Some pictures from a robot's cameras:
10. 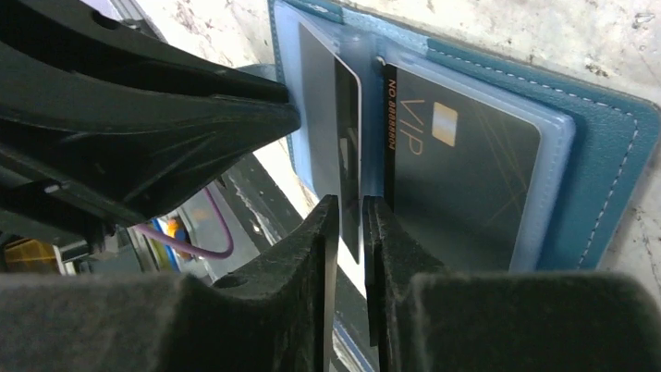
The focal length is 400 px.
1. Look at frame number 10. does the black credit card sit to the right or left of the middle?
right
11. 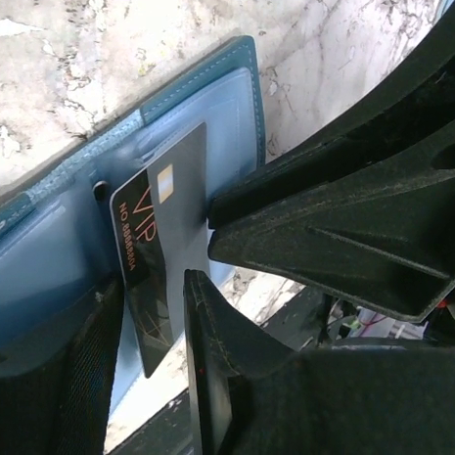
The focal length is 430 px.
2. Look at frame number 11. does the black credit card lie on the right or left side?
left
